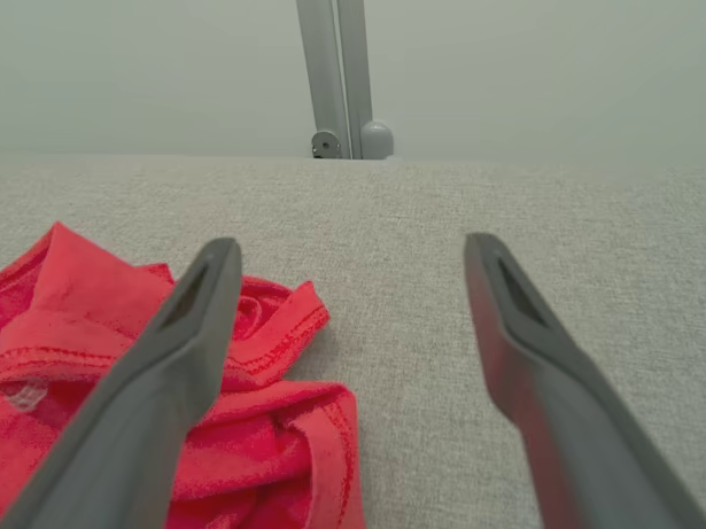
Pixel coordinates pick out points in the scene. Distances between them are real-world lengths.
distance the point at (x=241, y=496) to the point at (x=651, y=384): 14.9 cm
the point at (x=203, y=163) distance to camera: 39.4 cm
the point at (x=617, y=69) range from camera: 57.9 cm
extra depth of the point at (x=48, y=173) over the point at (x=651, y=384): 18.3 cm
